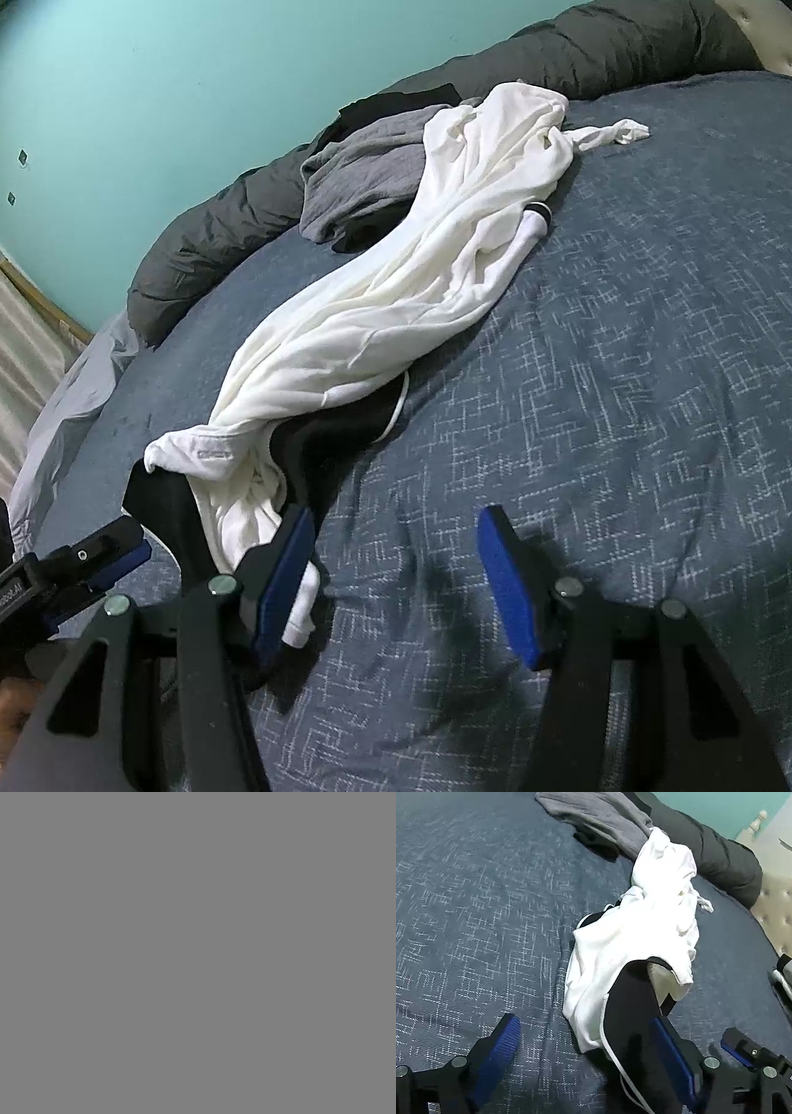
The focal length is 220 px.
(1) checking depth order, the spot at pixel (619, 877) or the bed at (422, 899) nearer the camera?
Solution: The bed at (422, 899).
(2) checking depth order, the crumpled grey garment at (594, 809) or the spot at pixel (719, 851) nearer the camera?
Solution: The crumpled grey garment at (594, 809).
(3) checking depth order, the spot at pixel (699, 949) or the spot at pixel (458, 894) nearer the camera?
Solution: The spot at pixel (458, 894).
